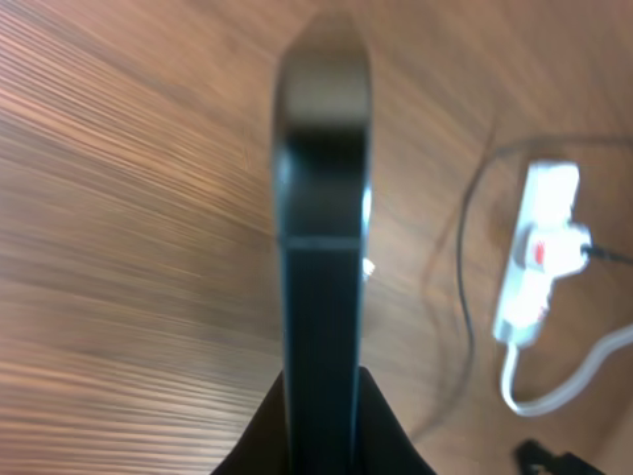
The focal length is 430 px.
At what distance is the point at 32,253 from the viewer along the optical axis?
0.248 m

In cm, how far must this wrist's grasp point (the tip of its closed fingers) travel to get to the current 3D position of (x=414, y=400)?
40.3

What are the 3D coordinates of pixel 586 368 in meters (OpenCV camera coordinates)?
(0.414, 0.201, 0.638)

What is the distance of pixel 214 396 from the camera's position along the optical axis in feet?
1.099

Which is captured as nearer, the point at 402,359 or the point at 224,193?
the point at 224,193

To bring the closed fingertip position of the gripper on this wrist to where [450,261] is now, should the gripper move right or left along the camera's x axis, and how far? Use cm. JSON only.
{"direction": "right", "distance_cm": 13.0}

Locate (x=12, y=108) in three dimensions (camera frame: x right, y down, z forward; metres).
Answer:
(-0.157, -0.067, 0.224)

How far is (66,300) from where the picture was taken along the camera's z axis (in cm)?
26.3

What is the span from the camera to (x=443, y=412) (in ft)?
1.608

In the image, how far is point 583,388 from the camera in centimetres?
65.4

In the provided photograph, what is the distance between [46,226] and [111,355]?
0.096m

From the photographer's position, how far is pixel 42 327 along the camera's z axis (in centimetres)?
26.2

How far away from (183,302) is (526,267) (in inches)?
13.53

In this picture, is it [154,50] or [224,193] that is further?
[224,193]

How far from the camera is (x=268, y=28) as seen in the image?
0.271m

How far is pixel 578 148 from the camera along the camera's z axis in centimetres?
46.0

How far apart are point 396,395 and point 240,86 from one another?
1.098 ft

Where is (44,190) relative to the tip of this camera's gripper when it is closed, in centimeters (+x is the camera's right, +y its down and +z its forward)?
(-15.3, -6.0, 14.6)

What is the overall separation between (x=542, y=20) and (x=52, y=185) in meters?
0.413

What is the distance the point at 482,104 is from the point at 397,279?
0.173 meters

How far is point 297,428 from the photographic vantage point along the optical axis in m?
0.064

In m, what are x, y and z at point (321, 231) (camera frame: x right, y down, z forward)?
(0.001, -0.001, 0.050)

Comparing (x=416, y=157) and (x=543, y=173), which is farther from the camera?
(x=543, y=173)

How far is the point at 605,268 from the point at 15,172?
2.165 ft

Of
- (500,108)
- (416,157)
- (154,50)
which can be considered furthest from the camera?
(500,108)

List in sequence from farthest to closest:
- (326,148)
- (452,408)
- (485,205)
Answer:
(452,408) → (485,205) → (326,148)

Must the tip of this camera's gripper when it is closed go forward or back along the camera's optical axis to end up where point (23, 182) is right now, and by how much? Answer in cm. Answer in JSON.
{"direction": "forward", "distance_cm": 14.0}
